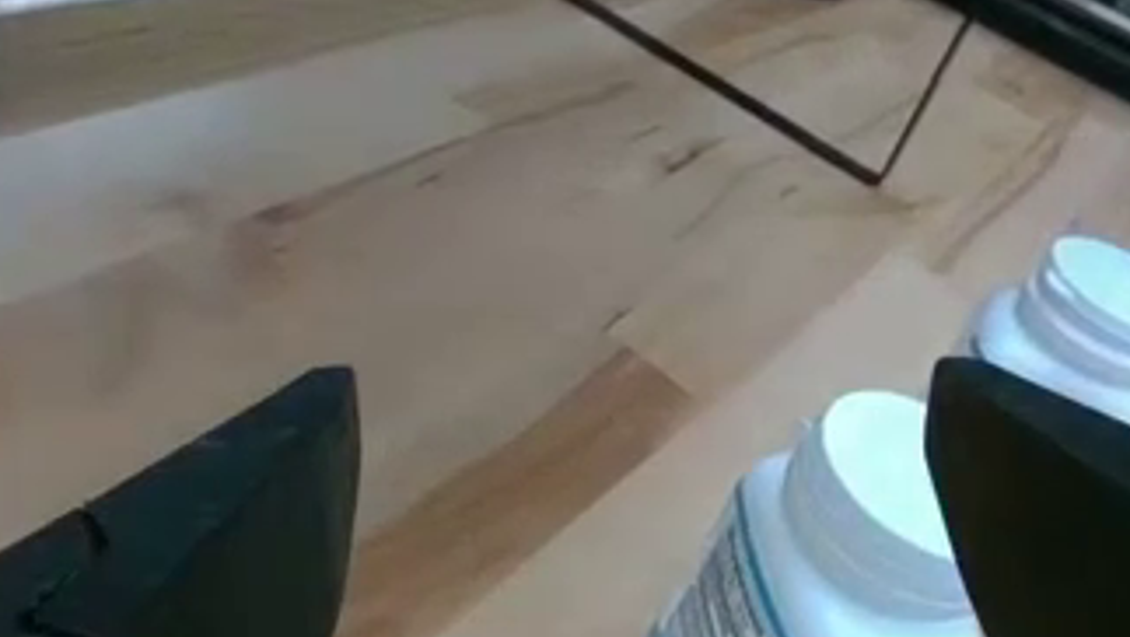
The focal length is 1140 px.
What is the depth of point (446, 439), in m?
0.29
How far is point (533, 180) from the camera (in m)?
0.40
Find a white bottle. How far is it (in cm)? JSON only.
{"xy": [1093, 330], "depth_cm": 26.9}
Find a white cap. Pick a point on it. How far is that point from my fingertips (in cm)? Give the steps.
Where the fingertips would meet: pixel (644, 417), depth ~ 11.0 cm
White cap: pixel (858, 474), depth ~ 19.0 cm
Ahead = object depth - fingertip depth = 19.0 - 11.0 = 8.0 cm
Right of the fingertips ~ 4.4 cm
Down from the fingertips ~ 2.4 cm
Distance = sqrt(ahead**2 + right**2 + down**2) = sqrt(8.0**2 + 4.4**2 + 2.4**2) = 9.4 cm
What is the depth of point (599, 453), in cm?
29.8
